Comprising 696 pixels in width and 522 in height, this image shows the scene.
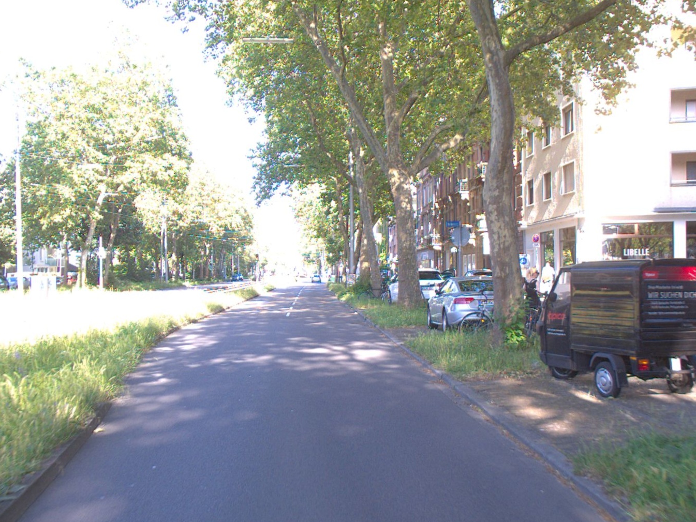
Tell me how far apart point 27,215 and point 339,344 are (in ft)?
184

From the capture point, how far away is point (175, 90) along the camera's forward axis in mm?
73847

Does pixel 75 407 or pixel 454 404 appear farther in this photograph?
pixel 454 404

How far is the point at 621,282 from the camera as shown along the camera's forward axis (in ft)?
31.8

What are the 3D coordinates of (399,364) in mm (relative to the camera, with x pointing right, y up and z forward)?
(861, -1665, 14129)

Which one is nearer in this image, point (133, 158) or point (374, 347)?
point (374, 347)

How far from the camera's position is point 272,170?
194 feet

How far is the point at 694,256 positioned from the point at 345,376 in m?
5.38

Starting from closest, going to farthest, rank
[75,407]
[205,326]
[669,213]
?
[75,407] → [205,326] → [669,213]

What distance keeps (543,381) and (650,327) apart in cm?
193

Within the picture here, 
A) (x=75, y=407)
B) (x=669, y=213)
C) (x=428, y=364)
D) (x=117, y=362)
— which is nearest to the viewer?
(x=75, y=407)

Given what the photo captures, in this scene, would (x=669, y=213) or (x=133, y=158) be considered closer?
(x=669, y=213)

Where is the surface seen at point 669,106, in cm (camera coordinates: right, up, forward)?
(1546, 706, 4057)

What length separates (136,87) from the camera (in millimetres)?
65473

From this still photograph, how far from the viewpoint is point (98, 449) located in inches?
275

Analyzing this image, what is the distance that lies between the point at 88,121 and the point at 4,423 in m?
59.3

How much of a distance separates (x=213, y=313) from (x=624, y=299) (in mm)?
23108

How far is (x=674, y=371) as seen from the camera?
8.67 m

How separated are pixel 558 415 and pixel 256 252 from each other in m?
62.3

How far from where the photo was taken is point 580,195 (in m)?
42.2

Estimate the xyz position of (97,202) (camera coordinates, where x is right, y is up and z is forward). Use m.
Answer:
(-21.11, 4.70, 69.90)

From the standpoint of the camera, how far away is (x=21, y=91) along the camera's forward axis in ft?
215

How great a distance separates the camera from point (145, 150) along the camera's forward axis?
236 ft
